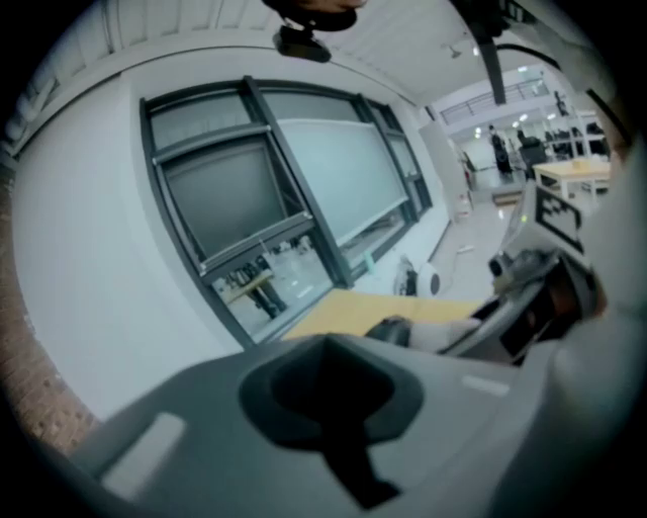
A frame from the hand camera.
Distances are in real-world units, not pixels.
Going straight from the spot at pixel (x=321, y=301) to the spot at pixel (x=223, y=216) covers ninety-five centimetres.
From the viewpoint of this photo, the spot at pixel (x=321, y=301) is sixty centimetres away.
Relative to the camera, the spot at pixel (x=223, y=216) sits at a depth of ninety-eight centimetres.
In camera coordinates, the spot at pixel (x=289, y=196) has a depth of one hundred thirteen centimetres.
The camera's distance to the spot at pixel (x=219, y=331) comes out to sixty-three centimetres.
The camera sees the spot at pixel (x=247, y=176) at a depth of one hundred three centimetres.
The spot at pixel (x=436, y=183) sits one hundred ninety-seven centimetres from the camera.
